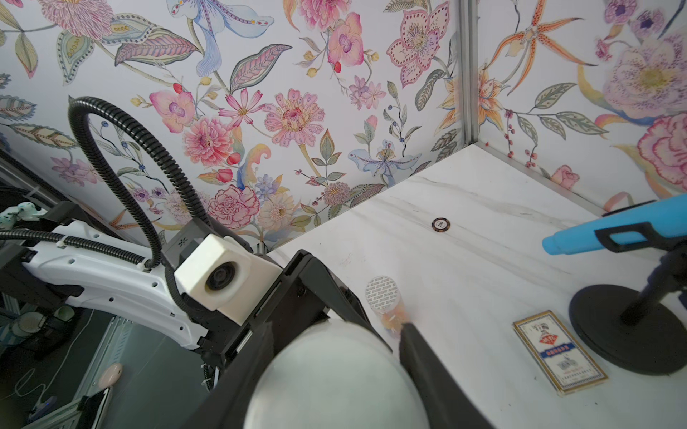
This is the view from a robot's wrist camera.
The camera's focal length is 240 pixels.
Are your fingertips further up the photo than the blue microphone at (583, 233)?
No.
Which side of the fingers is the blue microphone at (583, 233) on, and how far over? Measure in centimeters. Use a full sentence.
The horizontal offset in the image from the tool tip to the blue microphone at (583, 233) is 29.8 cm right.
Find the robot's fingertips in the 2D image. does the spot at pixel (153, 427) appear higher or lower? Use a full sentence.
The spot at pixel (153, 427) is lower in the 2D image.
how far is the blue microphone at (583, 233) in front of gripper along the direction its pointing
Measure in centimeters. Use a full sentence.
Measured along the approach axis, the fingertips are short of the blue microphone at (583, 233) by 18.5 cm.
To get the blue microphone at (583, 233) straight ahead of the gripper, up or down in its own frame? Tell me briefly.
Move the gripper down.
